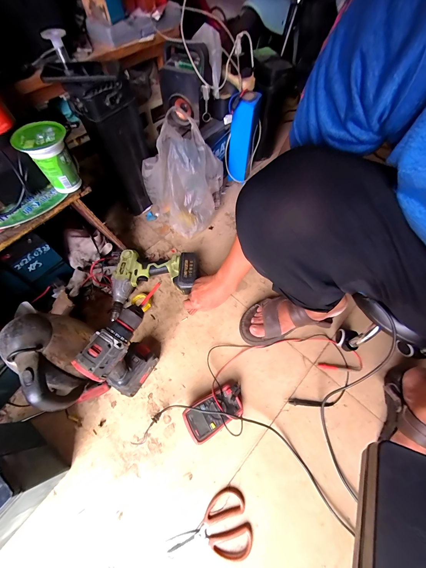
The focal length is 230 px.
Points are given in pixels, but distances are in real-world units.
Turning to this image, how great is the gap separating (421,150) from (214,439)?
0.61m

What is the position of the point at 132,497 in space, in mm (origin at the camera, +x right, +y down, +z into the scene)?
(-169, 450, 493)

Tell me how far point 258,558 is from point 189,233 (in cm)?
79.4

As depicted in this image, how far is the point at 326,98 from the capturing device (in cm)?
22.8

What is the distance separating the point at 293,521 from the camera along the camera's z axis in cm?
47.6

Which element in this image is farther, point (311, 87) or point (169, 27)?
point (169, 27)

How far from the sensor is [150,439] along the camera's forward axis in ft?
1.77

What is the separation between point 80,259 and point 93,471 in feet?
1.75

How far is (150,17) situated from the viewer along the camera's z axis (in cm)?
63.5

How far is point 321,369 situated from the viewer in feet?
2.01

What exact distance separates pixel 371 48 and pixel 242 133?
2.243 ft

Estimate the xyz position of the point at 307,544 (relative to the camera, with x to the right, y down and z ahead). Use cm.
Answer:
(18.7, 51.6, 46.3)

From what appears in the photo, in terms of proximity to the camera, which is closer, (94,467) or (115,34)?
(94,467)

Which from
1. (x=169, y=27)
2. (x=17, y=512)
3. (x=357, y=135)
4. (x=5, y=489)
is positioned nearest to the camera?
(x=357, y=135)

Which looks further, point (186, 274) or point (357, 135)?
point (186, 274)

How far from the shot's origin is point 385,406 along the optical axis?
1.894ft

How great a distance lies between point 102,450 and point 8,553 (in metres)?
0.22

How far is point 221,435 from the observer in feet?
1.78

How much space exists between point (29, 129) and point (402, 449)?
26.61 inches

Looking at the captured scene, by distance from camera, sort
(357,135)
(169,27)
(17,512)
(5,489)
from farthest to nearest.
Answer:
(169,27) > (17,512) > (5,489) > (357,135)

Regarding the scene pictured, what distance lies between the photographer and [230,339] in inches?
25.30

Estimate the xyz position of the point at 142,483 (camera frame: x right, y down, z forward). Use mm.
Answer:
(-151, 429, 504)

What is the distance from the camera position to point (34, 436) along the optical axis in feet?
1.68
